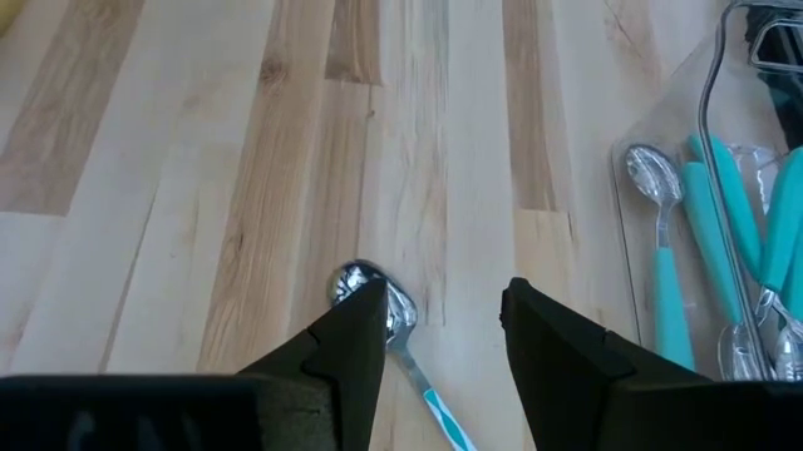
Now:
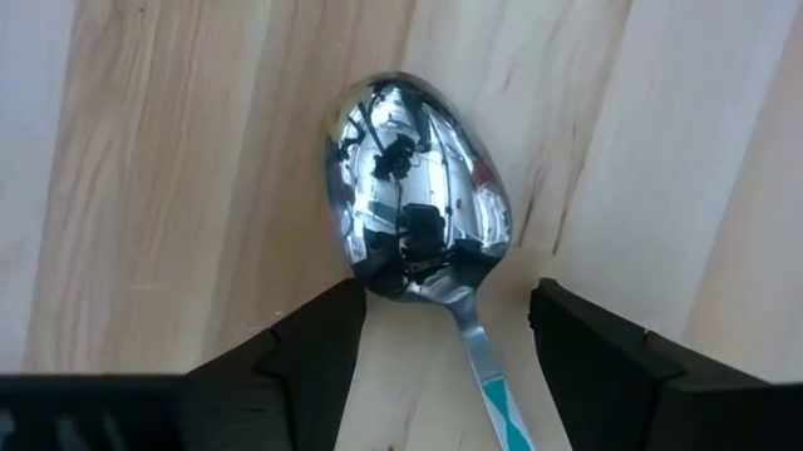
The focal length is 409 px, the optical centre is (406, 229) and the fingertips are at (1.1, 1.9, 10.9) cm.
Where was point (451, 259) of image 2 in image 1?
[393, 329]
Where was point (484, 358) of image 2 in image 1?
[421, 380]
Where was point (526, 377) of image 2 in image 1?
[445, 388]
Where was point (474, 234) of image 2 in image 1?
[401, 317]
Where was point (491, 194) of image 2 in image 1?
[405, 300]
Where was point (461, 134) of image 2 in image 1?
[388, 279]
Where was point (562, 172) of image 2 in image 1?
[438, 286]
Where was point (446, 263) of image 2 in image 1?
[391, 331]
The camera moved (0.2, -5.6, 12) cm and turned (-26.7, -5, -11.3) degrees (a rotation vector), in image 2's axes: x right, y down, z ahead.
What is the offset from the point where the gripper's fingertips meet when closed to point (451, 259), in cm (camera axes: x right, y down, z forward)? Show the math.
In image 1: (393, 329)
Lens distortion: small
Without the rotation = (393, 329) rotated by (26.7, 5, 11.3) degrees = (429, 135)
Disparity in y = 135 − 259 = -124 px
Pixels from centre = 135 − 229 = -94 px
Depth = (focal length × move down − pixels from centre × move ahead) ÷ disparity = (409 × (-5.6) − (-94) × 12) ÷ (-124) = (-2290.4 − (-1128)) ÷ (-124) = -1162.4 ÷ (-124) = 9.4 cm
Right of the camera = (x − centre x) × depth ÷ focal length = (451 − 406) × 9.4 ÷ 409 = 1.0 cm
Down from the camera = (y − centre y) × depth ÷ focal length = (259 − 229) × 9.4 ÷ 409 = 0.7 cm
From the fingertips = (right, down, depth) − fingertips = (1.0, 0.7, 9.4) − (1.1, 1.9, 10.9) = (-0.1, -1.2, -1.5) cm
Would closing now pinch that exact spot? maybe
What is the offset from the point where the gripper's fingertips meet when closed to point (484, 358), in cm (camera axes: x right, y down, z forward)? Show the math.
In image 1: (421, 380)
Lens distortion: small
Without the rotation = (421, 380) rotated by (26.7, 5, 11.3) degrees = (445, 188)
Disparity in y = 188 − 358 = -170 px
Pixels from centre = 188 − 229 = -41 px
Depth = (focal length × move down − pixels from centre × move ahead) ÷ disparity = (409 × (-5.6) − (-41) × 12) ÷ (-170) = (-2290.4 − (-492)) ÷ (-170) = -1798.4 ÷ (-170) = 10.6 cm
Right of the camera = (x − centre x) × depth ÷ focal length = (484 − 406) × 10.6 ÷ 409 = 2.0 cm
Down from the camera = (y − centre y) × depth ÷ focal length = (358 − 229) × 10.6 ÷ 409 = 3.3 cm
From the fingertips = (right, down, depth) − fingertips = (2.0, 3.3, 10.6) − (1.1, 1.9, 10.9) = (0.9, 1.4, -0.3) cm
Would closing now pinch that exact spot? maybe
